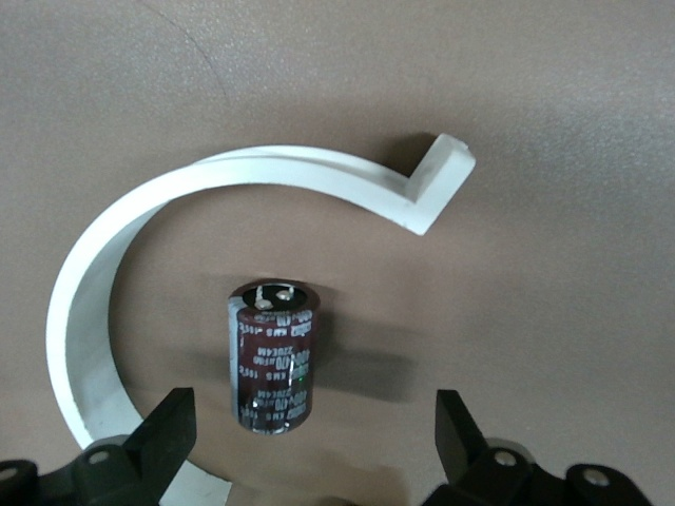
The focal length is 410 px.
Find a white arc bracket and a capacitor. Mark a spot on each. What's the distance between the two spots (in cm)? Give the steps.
White arc bracket: pixel (95, 403), depth ≈ 15.3 cm
Capacitor: pixel (272, 311), depth ≈ 12.7 cm
Difference in the image plane ≈ 8.1 cm
Depth difference = 15.3 − 12.7 = 2.6 cm
Total distance = √(difference in the image plane² + depth difference²) = √(8.1² + 2.6²) = 8.5 cm
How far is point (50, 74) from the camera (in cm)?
12.8
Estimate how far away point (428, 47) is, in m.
0.121
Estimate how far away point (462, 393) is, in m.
0.163
